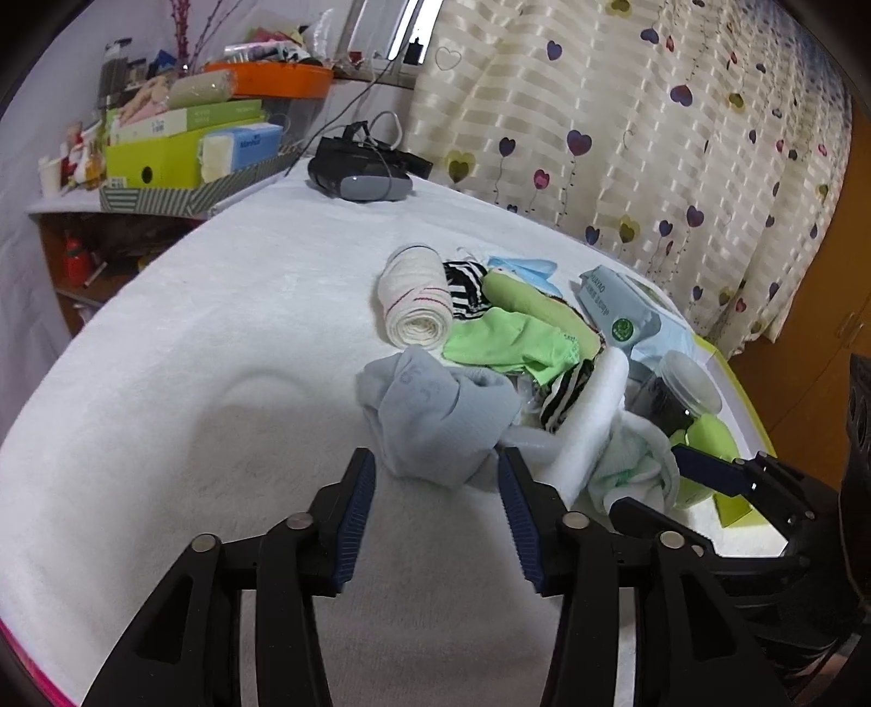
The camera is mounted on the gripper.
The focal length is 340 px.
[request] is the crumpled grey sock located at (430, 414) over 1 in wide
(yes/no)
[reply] Yes.
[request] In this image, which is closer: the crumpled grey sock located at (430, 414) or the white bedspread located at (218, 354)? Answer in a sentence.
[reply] Comparing the crumpled grey sock located at (430, 414) with the white bedspread located at (218, 354), the nearer to the camera is the crumpled grey sock.
